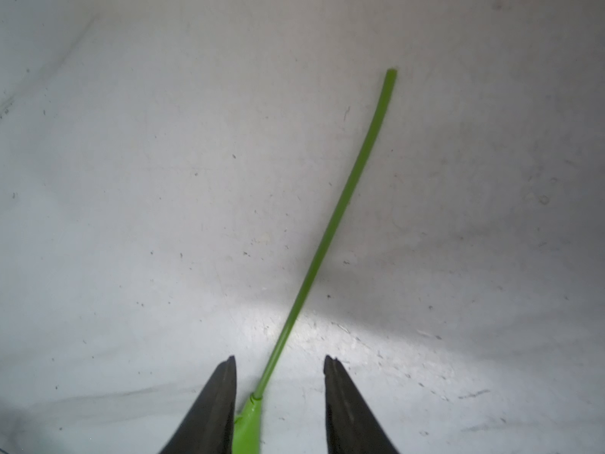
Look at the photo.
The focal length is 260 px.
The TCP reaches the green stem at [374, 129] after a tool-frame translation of 5 centimeters right, 7 centimeters up and 7 centimeters forward.
